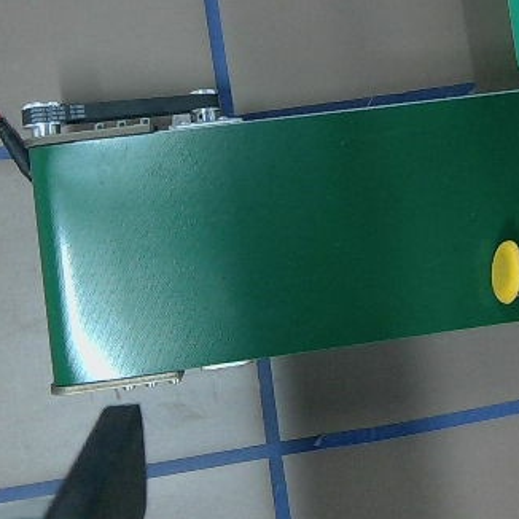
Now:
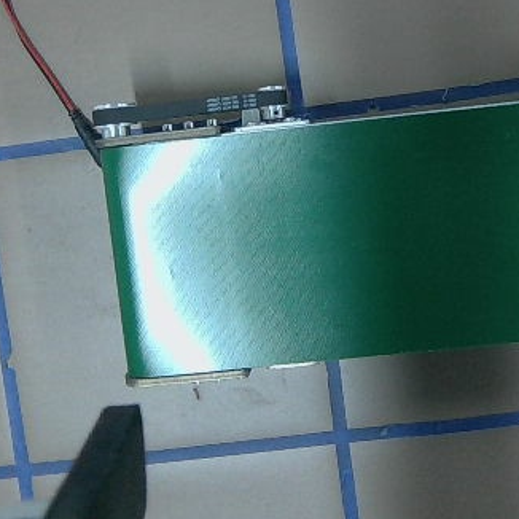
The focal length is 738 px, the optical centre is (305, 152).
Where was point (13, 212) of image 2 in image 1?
out of view
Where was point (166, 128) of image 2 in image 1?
[98, 126]
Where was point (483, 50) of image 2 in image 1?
[402, 61]
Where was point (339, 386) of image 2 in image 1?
[271, 395]
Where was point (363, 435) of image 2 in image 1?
[296, 447]
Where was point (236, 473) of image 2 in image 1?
[165, 495]
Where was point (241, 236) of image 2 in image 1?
[173, 232]
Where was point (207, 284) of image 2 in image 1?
[139, 282]
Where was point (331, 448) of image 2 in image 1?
[264, 462]
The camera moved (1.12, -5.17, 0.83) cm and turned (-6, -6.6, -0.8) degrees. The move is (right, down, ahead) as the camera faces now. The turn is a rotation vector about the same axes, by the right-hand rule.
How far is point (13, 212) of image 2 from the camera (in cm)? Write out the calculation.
In image 1: out of view, so can't triangulate
Depth ≈ 54.5 cm
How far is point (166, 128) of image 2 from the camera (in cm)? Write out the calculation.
In image 1: (98, 126)
Lens distortion: small
Corrected for the turn = (98, 126) rotated by (6, 6.6, 0.8) degrees = (187, 47)
Disparity in y = 47 - 128 = -81 px
Pixels from centre = 47 - 152 = -105 px
Depth = (focal length * move down - pixels from centre * move ahead) / disparity = (738 * (-5.17) - (-105) * 0.83) / (-81) = (-3815.46 - (-87.15)) / (-81) = -3728.31 / (-81) = 46.0 cm
